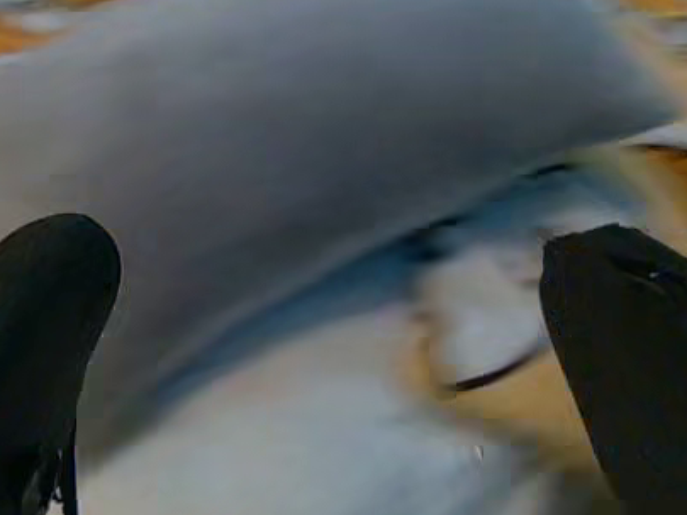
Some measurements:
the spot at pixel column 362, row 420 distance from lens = 357 millimeters.
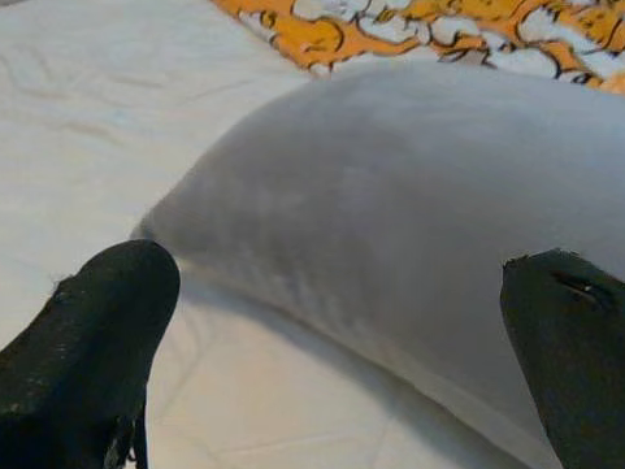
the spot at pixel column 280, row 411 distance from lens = 300 millimeters.
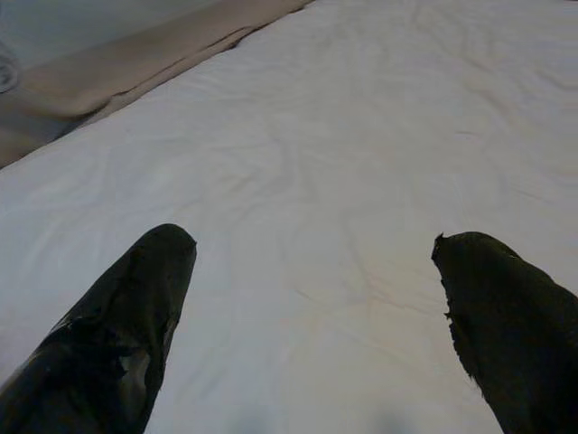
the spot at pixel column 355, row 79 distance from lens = 538 millimeters.
